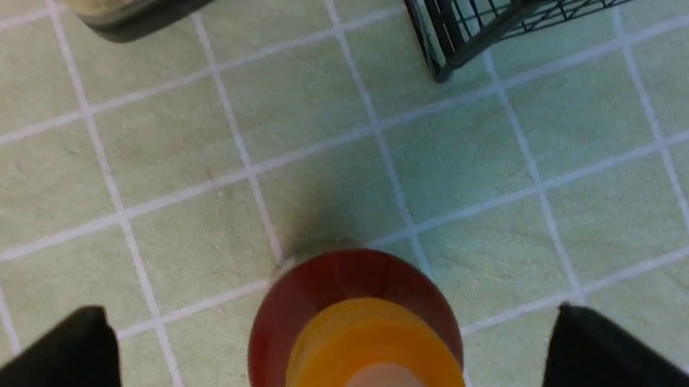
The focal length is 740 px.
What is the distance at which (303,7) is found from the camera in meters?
0.269

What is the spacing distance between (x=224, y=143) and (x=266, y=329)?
11.1 cm

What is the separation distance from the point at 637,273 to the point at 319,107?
129 mm

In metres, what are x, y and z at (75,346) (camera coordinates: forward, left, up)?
(0.099, 0.036, -0.020)

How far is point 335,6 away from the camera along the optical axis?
26.9 cm

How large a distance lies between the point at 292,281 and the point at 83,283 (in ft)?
0.393

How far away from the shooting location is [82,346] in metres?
0.100

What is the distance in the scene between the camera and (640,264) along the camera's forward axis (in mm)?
272

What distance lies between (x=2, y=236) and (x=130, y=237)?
0.045m

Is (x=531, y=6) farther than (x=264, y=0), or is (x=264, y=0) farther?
(x=264, y=0)

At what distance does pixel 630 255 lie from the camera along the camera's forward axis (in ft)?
0.893

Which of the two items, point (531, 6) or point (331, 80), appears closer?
point (531, 6)

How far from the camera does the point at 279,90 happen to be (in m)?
0.267

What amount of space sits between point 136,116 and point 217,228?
0.050 m

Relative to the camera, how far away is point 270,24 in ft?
0.879

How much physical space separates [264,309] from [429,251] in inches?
4.23

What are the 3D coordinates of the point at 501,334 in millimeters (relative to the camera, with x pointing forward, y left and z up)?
(268, -56, -50)

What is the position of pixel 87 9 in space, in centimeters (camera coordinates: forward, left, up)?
(21.9, 7.7, 5.5)

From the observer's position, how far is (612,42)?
10.83 inches

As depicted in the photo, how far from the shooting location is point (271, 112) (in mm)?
266
